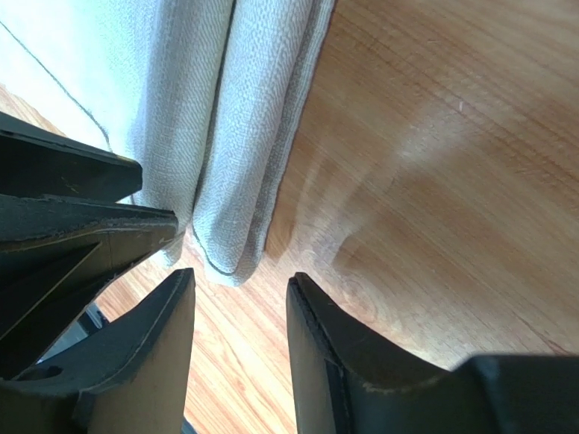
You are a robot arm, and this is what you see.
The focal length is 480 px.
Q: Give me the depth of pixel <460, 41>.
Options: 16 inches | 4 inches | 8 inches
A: 4 inches
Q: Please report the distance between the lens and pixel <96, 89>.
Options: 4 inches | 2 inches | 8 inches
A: 8 inches
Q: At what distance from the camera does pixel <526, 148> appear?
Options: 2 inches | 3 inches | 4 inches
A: 4 inches
